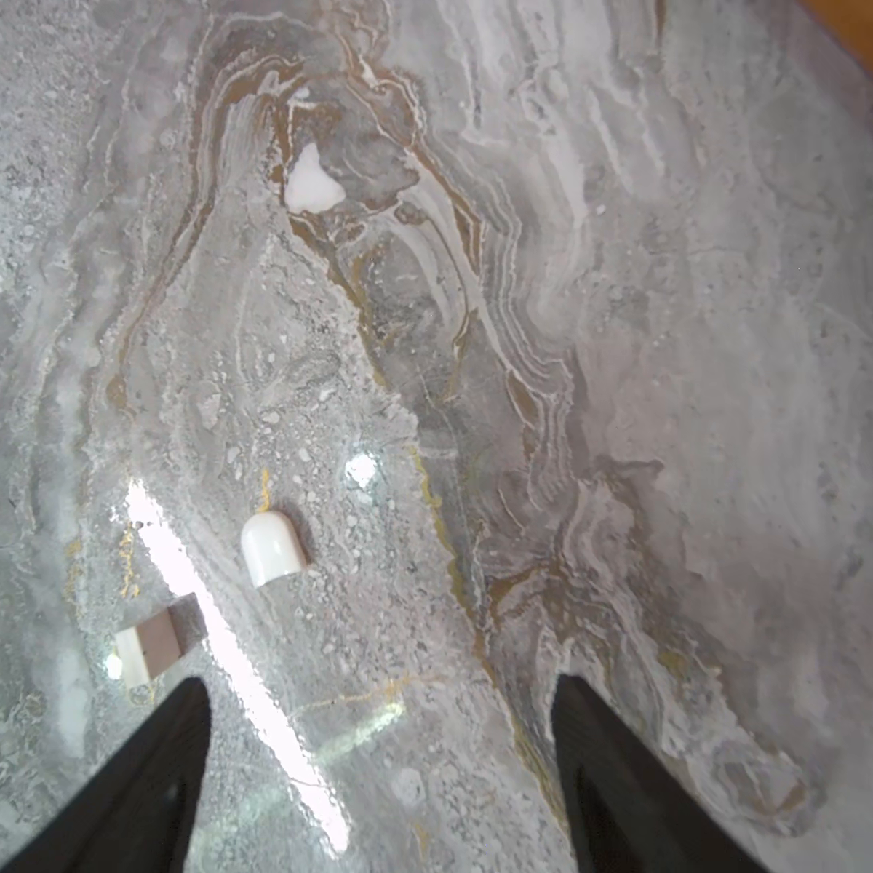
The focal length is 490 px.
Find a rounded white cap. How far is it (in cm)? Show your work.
Pixel: (271, 547)
Endpoints: (258, 512), (283, 576)
Size in the image = sqrt((283 - 258)^2 + (576 - 512)^2) = 69 px
True size ≈ 2.0 cm
Distance = focal length * true size / size in the image = 490 * 2.0 / 69 = 14.2 cm
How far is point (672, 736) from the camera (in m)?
0.14
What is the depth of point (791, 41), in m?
0.14
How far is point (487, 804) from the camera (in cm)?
14.5
